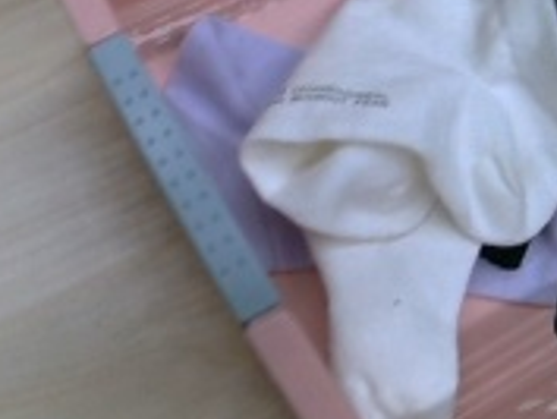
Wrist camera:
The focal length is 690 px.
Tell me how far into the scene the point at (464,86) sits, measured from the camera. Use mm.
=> 239 mm
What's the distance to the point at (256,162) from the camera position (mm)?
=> 215 mm
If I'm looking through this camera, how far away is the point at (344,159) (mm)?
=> 218 mm
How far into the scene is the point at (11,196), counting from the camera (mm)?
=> 236 mm
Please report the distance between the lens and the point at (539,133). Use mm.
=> 240 mm
